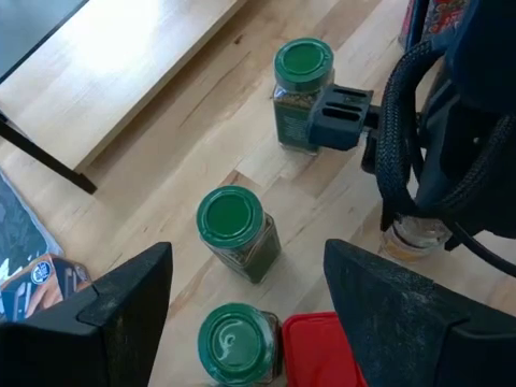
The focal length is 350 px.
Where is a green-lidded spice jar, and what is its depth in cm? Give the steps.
Pixel: (237, 227)
Edges: (217, 255), (262, 210)
Size in the image = √((262 - 217)² + (255 - 210)²) = 64 px
True size ≈ 4.3 cm
Distance = focal length × true size / size in the image = 350 × 4.3 / 64 = 23.5 cm
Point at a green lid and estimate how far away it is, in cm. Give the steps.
Pixel: (237, 337)
Edges: (198, 344), (274, 344)
Size in the image = 274 - 198 = 76 px
True size ≈ 4.3 cm
Distance = focal length × true size / size in the image = 350 × 4.3 / 76 = 19.8 cm
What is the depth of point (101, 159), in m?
0.414
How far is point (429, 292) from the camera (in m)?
0.070
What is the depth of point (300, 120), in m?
0.300
